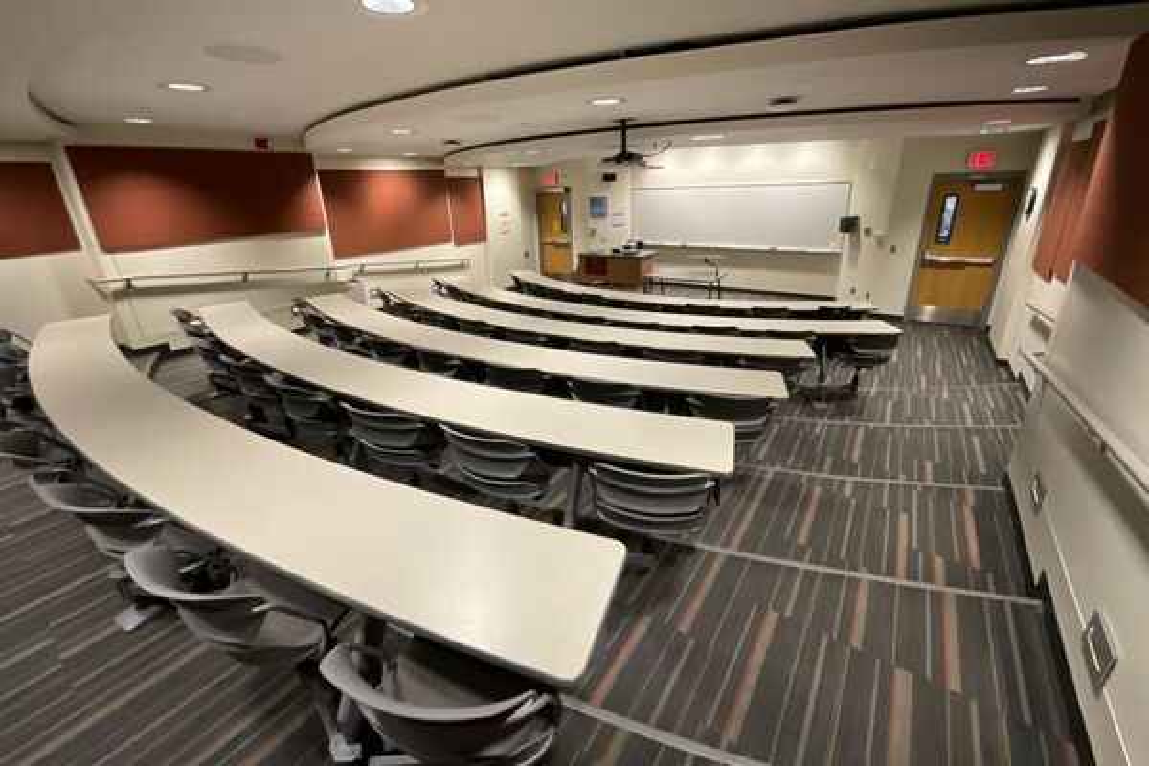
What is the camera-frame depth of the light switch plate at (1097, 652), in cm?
171.4
